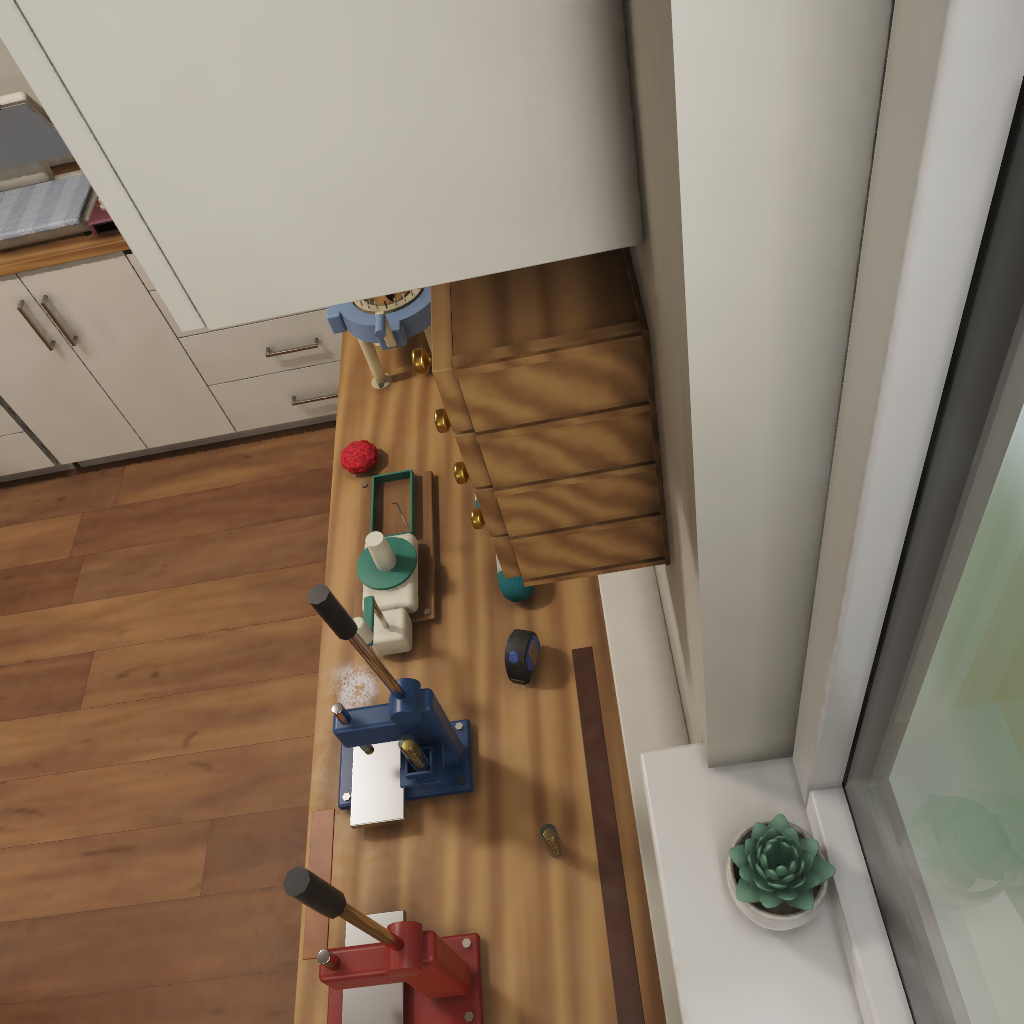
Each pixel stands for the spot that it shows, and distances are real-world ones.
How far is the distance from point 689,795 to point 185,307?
62.8cm

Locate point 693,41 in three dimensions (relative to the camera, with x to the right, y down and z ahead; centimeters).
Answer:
(6.8, -17.6, 34.3)

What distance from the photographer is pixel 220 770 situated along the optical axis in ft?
7.800

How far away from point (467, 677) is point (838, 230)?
1.107 m

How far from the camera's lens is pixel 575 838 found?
1.247 metres

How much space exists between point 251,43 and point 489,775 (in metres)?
1.058

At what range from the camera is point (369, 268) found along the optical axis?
593mm

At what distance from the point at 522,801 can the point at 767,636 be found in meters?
0.695

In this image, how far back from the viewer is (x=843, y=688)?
0.664 m

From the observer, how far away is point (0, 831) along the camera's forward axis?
2.390 m

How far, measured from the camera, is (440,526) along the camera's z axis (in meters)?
1.621

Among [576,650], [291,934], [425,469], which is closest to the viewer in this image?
[576,650]

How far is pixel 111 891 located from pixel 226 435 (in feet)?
4.855

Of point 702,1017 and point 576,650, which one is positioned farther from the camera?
point 576,650

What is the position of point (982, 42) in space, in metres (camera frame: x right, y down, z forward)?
(0.154, -0.154, 0.299)

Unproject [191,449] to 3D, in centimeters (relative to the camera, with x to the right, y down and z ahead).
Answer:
(-110.0, -21.5, 314.3)

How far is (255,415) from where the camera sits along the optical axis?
295.7 cm

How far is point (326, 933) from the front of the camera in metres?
1.229

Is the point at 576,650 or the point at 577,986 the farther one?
the point at 576,650

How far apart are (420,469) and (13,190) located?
167.5cm

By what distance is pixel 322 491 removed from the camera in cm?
290.9

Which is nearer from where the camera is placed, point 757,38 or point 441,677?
point 757,38

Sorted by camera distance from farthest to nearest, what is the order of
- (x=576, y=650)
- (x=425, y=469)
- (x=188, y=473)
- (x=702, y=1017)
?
(x=188, y=473), (x=425, y=469), (x=576, y=650), (x=702, y=1017)
